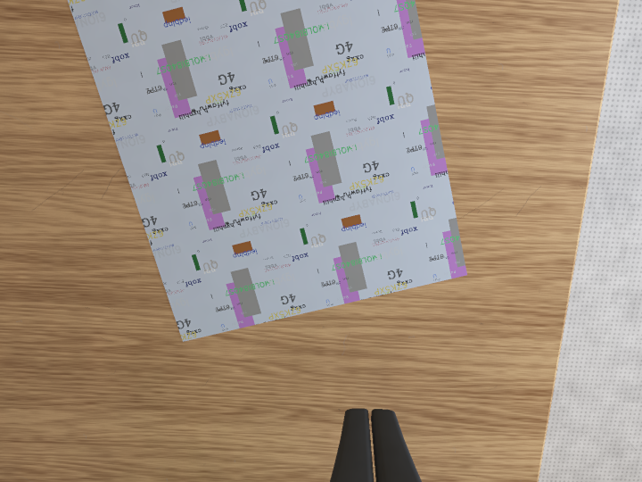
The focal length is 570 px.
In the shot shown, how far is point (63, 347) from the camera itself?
417 mm

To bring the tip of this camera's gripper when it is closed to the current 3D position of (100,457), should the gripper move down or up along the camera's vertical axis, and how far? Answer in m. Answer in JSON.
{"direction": "down", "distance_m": 0.128}

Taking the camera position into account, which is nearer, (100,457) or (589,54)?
(589,54)

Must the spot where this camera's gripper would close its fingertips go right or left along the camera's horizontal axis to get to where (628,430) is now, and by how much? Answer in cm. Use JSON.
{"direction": "right", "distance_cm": 72.6}

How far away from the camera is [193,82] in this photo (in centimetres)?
37.0

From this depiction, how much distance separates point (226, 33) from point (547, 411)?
1.163 ft

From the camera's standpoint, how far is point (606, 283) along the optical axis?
127.7cm

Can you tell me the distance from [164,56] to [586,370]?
1275 millimetres

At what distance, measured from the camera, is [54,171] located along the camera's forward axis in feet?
1.260

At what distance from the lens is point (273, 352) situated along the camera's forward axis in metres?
0.420

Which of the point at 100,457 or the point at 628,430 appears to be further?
the point at 628,430

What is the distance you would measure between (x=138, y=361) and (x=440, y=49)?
0.992 feet

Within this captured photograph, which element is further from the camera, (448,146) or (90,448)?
(90,448)

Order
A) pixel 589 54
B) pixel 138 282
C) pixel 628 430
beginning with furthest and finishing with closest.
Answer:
pixel 628 430 > pixel 138 282 > pixel 589 54

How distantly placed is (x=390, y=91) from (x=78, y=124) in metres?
0.206

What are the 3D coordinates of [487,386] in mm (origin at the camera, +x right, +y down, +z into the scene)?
(124, 109, 428)

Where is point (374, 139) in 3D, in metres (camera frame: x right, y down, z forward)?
(0.036, -0.067, 0.380)

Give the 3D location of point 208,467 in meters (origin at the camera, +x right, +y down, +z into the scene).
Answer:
(-0.088, 0.175, 0.445)

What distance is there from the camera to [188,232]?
1.297 feet

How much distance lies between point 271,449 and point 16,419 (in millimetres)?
194

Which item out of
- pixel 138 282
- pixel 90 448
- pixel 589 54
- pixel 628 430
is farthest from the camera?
pixel 628 430

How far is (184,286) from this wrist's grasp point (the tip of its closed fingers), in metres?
0.298

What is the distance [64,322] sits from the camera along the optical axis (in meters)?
0.412

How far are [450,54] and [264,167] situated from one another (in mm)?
141

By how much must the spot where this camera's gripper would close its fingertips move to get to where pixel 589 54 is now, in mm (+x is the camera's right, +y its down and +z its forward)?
(161, -158, 240)

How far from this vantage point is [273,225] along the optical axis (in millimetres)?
395

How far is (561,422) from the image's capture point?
1368mm
